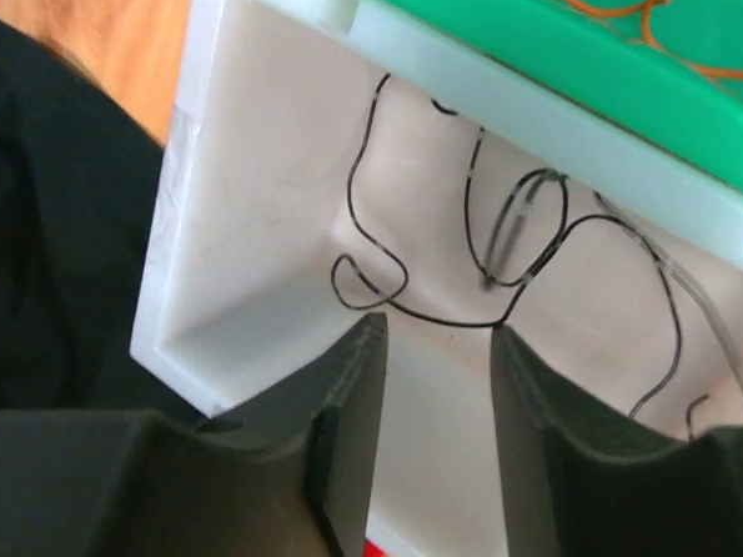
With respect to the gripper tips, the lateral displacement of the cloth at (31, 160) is 18.7cm left.
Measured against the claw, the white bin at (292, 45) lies left.
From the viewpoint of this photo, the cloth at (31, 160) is 24.3cm away.
